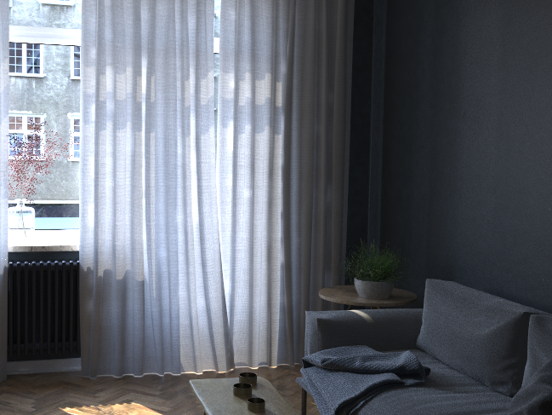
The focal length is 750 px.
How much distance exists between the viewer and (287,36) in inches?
199

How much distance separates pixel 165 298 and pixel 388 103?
2011mm

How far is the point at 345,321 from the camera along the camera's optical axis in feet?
13.3

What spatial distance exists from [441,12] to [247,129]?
143 centimetres

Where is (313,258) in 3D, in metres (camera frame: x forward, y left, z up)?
(5.22, -0.26, -0.35)

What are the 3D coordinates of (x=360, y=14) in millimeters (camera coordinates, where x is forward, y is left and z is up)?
(5392, -600, 1379)

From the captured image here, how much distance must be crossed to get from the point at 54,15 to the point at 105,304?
1.94 m

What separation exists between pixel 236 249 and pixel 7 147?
159 centimetres

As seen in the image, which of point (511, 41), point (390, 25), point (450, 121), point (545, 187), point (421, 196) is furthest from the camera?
point (390, 25)

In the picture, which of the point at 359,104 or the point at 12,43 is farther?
the point at 359,104

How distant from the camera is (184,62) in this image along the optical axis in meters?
4.81

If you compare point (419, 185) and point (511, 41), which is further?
point (419, 185)

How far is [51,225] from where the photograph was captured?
5060mm

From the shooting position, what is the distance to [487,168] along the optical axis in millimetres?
4087

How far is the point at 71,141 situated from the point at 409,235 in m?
2.34

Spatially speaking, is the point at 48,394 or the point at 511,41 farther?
the point at 48,394

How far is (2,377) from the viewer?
183 inches

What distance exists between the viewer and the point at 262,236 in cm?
511

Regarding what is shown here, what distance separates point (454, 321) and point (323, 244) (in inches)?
63.7

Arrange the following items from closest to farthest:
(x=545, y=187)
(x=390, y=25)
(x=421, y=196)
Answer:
(x=545, y=187) < (x=421, y=196) < (x=390, y=25)

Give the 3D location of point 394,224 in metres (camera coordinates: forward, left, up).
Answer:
(5.14, -0.80, -0.11)

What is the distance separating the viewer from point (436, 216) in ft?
15.1

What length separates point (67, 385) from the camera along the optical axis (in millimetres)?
4634
